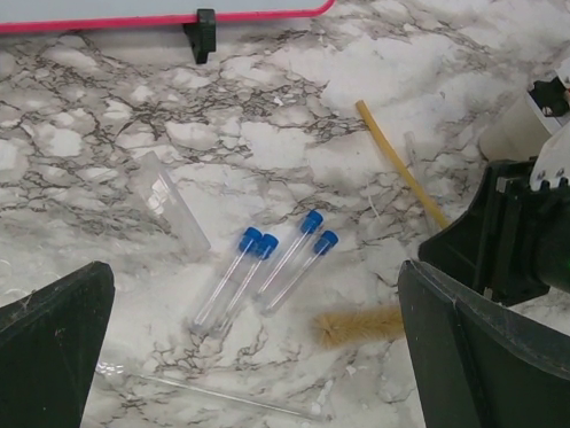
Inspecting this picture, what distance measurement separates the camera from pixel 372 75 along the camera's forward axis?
46.8cm

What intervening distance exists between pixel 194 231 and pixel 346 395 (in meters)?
0.16

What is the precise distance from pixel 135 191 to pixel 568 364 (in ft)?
1.03

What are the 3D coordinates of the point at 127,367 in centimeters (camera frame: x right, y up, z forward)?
(-9.9, -9.7, 31.2)

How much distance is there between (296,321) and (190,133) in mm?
162

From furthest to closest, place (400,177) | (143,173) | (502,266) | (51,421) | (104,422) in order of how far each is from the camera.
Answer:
1. (400,177)
2. (143,173)
3. (502,266)
4. (104,422)
5. (51,421)

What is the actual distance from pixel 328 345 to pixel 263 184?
13.2 centimetres

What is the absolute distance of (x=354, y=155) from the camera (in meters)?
0.43

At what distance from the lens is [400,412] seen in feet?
1.24

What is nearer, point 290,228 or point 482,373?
point 482,373

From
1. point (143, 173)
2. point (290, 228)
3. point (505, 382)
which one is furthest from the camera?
point (290, 228)

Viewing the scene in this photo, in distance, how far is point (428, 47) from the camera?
1.672 feet

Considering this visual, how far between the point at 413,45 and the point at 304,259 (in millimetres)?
265

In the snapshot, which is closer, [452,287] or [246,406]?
[452,287]

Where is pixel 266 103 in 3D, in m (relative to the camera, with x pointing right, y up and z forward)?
(-0.015, 0.091, 0.411)

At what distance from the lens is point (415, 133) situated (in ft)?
1.54

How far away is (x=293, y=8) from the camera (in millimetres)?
400

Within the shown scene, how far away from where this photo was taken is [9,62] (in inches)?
13.31

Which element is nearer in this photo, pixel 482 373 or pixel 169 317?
pixel 482 373

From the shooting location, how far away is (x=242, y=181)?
1.252 ft

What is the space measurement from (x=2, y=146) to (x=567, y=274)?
36.5cm

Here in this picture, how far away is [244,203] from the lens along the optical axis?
378 millimetres

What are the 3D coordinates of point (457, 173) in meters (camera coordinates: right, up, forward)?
(0.164, 0.038, 0.474)
